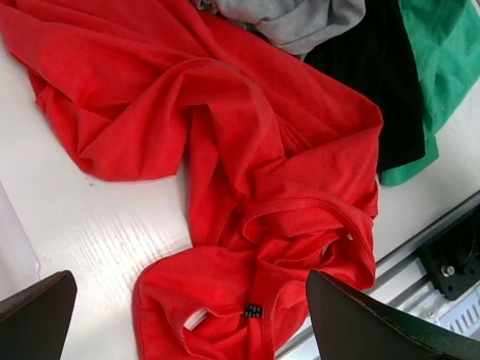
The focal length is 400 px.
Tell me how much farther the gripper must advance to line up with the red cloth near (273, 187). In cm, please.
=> 16.7cm
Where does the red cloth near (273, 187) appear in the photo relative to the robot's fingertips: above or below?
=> above
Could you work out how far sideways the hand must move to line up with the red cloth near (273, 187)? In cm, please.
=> right: 7.0cm
